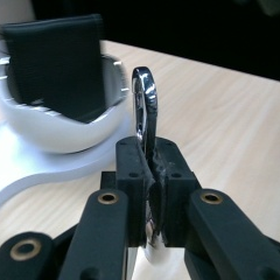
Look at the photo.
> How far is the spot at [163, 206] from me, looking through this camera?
About 80 mm.
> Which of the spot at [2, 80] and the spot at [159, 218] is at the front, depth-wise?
The spot at [159, 218].
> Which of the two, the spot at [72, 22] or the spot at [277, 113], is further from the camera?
The spot at [277, 113].
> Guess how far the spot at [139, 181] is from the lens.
About 78 mm.
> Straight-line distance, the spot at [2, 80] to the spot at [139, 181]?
About 201 mm.
